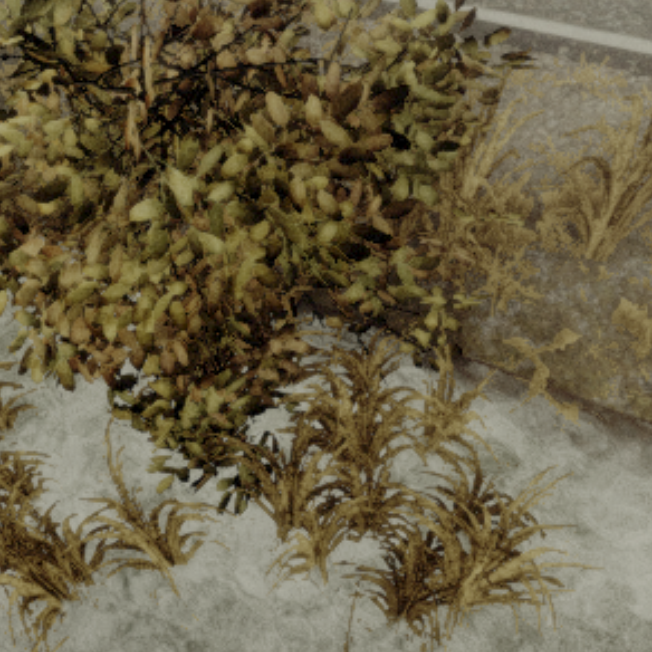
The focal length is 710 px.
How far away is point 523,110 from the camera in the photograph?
7096 millimetres

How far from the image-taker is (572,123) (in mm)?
7001

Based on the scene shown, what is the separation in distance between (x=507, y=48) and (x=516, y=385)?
12.2 feet

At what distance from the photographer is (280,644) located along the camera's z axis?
4999 mm

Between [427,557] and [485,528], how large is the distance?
595 mm

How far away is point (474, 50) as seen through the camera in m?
3.95

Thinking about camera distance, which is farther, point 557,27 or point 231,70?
point 557,27

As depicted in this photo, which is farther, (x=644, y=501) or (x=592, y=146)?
(x=592, y=146)

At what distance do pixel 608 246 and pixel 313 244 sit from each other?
3647 millimetres

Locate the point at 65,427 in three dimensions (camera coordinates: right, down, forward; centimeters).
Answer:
(-221, 85, 579)

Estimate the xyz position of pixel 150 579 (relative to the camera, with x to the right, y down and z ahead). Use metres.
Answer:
(-1.32, 1.86, 5.19)

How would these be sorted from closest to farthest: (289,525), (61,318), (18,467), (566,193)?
(61,318), (18,467), (289,525), (566,193)

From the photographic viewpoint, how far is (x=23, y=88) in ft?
12.3

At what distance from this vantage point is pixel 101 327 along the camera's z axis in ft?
11.6

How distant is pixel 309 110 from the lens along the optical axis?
9.43 feet

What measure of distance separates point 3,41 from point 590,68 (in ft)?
18.8

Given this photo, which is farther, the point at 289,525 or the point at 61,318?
the point at 289,525

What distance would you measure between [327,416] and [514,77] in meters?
4.25

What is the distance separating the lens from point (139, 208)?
296cm

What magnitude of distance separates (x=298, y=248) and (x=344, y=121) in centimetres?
60

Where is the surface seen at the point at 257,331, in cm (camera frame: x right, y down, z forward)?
(-50, 3, 489)

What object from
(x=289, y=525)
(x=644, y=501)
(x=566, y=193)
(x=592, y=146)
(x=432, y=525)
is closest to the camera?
(x=432, y=525)

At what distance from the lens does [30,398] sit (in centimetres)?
592
